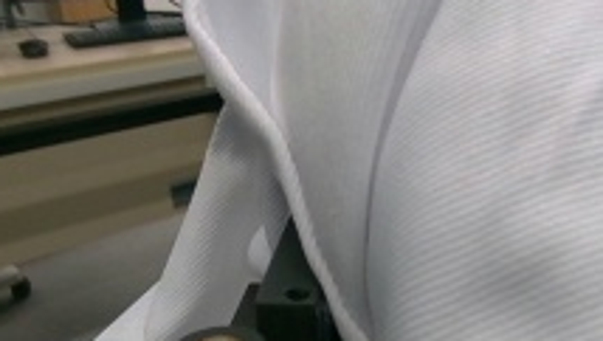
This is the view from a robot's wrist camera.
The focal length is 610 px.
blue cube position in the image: not in view
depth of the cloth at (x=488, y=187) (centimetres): 7
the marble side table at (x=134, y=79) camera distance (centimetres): not in this picture
